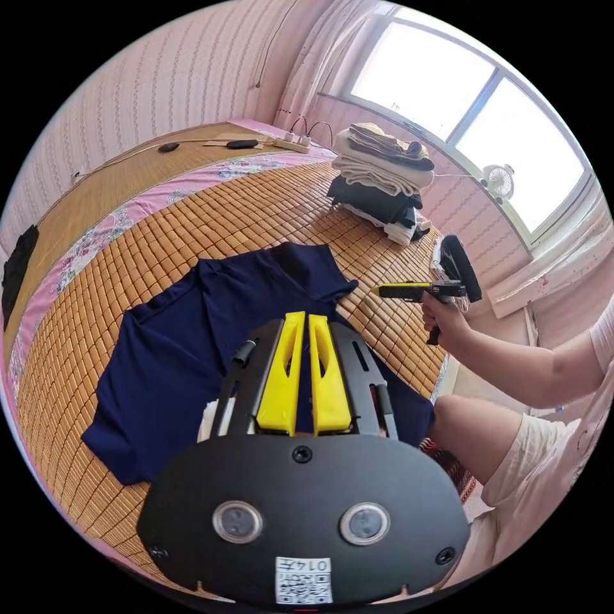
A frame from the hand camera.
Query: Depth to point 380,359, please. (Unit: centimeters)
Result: ~41.0 cm
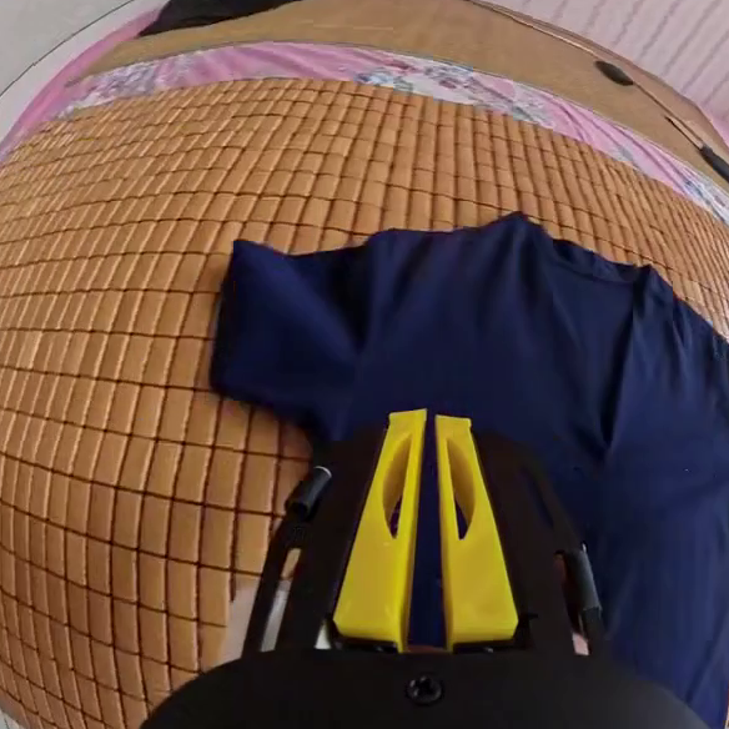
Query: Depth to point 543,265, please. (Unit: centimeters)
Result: ~34.7 cm
